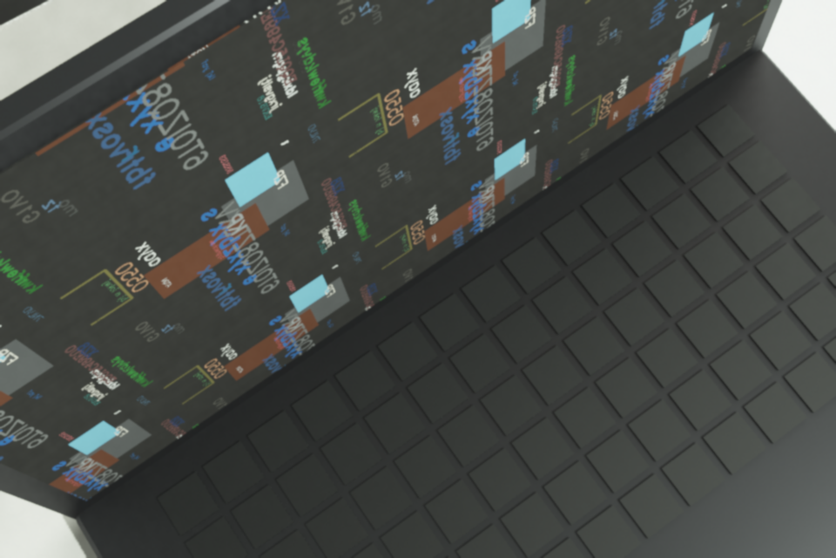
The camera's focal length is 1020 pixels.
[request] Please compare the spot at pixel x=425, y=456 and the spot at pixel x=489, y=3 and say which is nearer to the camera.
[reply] It looks like the spot at pixel x=489, y=3 is nearer.
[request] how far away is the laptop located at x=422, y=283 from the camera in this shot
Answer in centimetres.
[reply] I'd estimate 38.4 centimeters.
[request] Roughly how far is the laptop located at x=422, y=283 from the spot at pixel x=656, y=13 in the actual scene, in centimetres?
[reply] About 12.8 centimeters apart.
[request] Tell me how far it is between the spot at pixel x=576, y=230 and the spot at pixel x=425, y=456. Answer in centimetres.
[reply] Somewhere around 10.3 centimeters.
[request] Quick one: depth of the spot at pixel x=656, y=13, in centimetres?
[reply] It's roughly 32.2 centimeters from the lens.
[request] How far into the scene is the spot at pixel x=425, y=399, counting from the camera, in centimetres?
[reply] 37.0 centimeters or so.
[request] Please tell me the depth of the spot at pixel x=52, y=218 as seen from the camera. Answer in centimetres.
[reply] Roughly 22.0 centimeters.
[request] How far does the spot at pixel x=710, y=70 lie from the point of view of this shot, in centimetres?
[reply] 39.2 centimeters.
